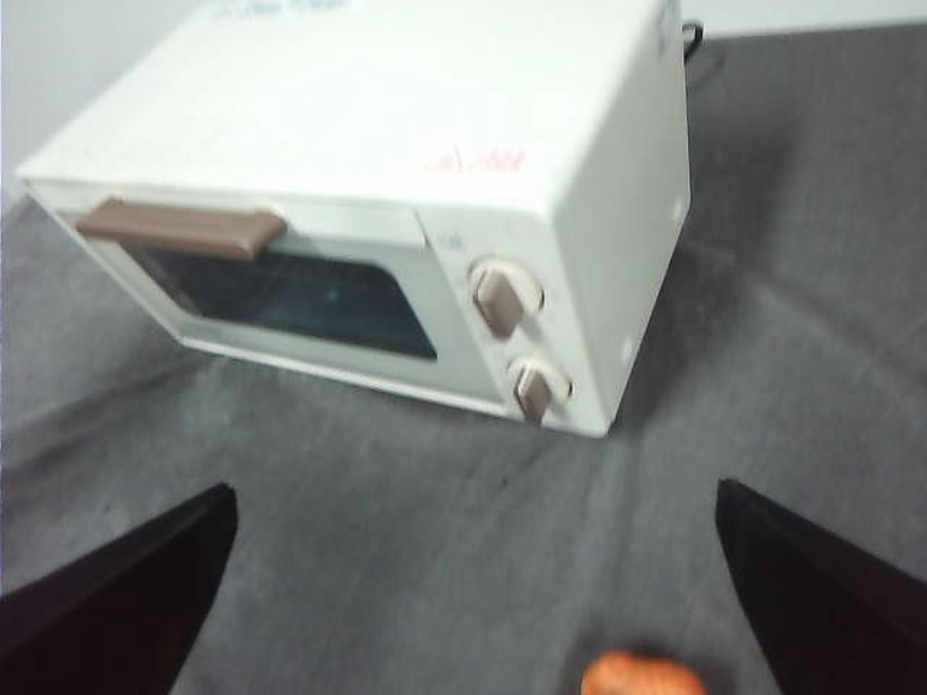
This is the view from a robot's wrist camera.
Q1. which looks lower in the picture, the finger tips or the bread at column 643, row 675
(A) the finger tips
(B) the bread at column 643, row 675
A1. B

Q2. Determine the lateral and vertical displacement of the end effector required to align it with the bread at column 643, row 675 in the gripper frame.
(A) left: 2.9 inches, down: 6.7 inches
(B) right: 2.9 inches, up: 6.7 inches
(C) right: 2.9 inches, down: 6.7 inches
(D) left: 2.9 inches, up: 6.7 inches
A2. C

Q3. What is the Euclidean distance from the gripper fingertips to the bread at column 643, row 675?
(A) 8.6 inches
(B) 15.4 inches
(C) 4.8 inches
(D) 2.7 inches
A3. A

